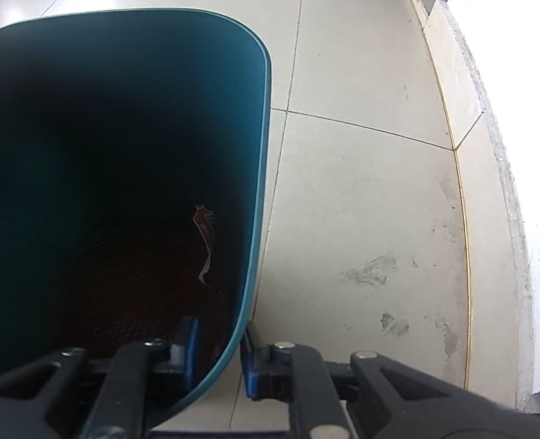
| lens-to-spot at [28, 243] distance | 25.3 centimetres. |
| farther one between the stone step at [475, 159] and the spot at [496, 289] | The stone step at [475, 159]. |
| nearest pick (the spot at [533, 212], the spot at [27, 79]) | The spot at [27, 79]. |
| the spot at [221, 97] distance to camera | 20.8 centimetres. |
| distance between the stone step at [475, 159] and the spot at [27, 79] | 53.5 centimetres. |
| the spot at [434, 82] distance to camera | 63.8 centimetres. |
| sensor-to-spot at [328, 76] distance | 60.1 centimetres. |
